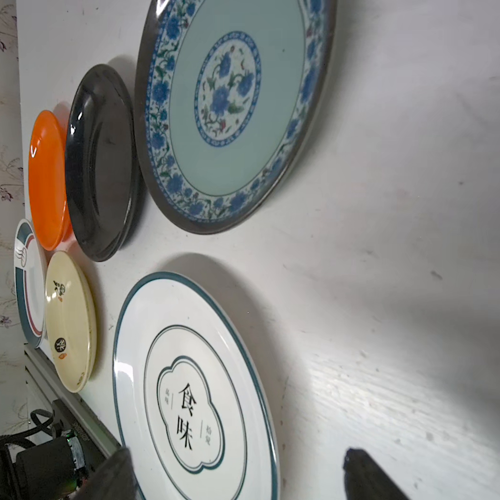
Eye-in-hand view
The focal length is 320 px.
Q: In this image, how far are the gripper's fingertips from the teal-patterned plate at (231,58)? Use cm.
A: 18.3 centimeters
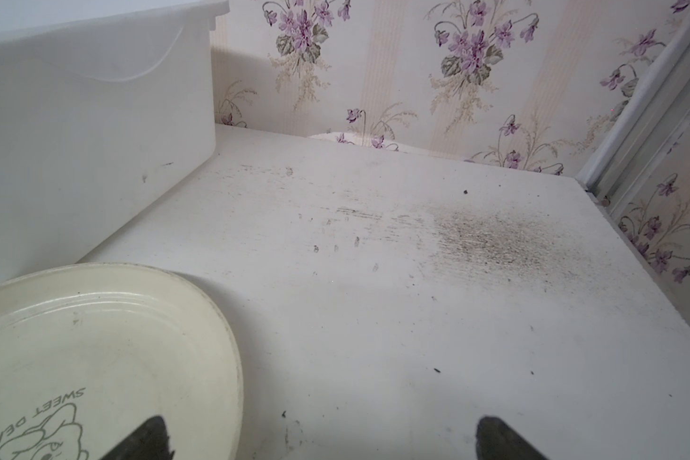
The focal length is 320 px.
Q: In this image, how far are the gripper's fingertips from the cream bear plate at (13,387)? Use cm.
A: 19.6 centimeters
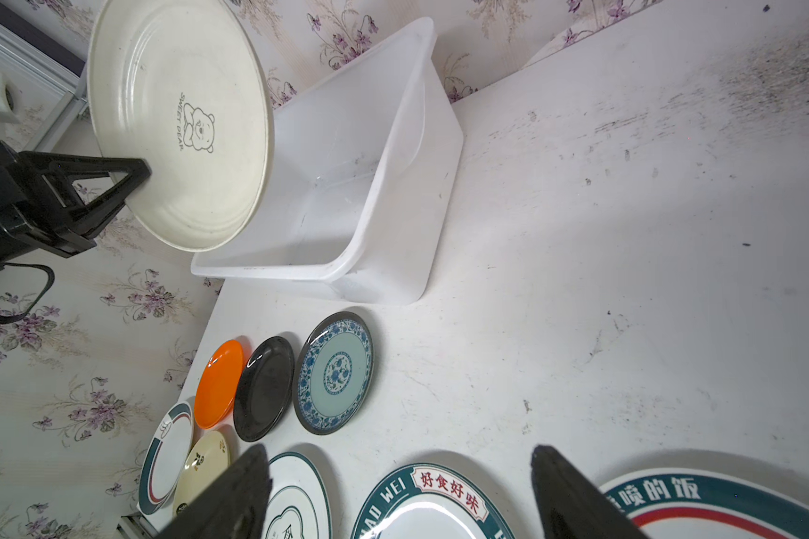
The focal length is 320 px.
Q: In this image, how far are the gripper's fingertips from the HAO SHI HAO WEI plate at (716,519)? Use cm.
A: 23.6 centimeters
